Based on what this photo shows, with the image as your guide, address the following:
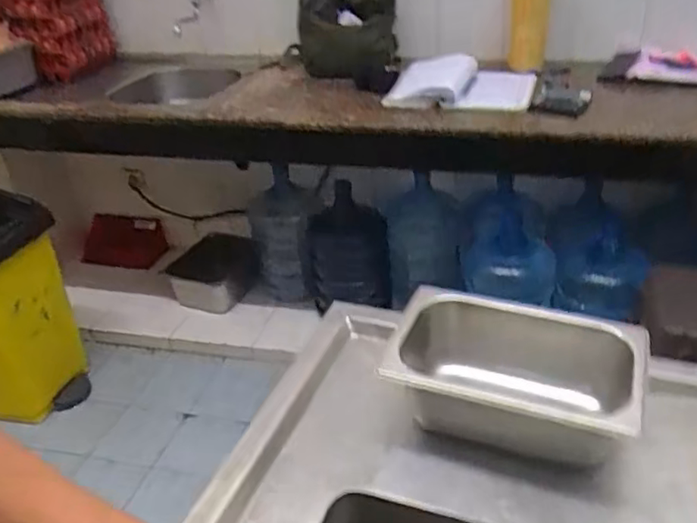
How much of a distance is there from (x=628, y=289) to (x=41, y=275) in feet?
5.52

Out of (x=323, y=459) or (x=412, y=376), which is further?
(x=323, y=459)

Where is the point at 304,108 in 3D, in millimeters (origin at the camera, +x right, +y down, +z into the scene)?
(-110, -402, 1612)

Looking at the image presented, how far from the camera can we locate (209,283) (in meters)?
2.15

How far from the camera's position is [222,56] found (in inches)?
80.50

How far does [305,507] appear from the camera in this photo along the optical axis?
62.6 centimetres

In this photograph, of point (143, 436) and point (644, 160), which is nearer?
point (644, 160)

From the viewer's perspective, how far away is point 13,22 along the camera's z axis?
189.4 cm

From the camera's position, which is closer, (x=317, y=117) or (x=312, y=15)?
(x=317, y=117)

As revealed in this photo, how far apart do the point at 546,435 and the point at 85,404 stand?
1.69 meters

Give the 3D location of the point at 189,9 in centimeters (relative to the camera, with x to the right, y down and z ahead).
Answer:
(-50.2, -81.4, 201.9)

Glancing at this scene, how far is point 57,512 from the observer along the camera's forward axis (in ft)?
1.28

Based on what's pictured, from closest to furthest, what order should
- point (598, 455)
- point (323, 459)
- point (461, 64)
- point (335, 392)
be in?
1. point (598, 455)
2. point (323, 459)
3. point (335, 392)
4. point (461, 64)

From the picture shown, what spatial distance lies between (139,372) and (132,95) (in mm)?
889

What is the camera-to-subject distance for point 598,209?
1.69 m

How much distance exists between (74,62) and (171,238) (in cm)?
79.8

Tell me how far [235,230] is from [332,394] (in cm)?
166.3

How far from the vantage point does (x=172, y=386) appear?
6.579ft

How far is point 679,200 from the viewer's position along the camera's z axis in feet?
5.09

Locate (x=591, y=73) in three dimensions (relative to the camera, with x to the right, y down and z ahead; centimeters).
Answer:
(71.6, -55.2, 171.4)

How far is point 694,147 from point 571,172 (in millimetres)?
306

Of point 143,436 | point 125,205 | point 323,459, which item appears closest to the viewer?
point 323,459

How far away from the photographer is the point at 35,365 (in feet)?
6.12
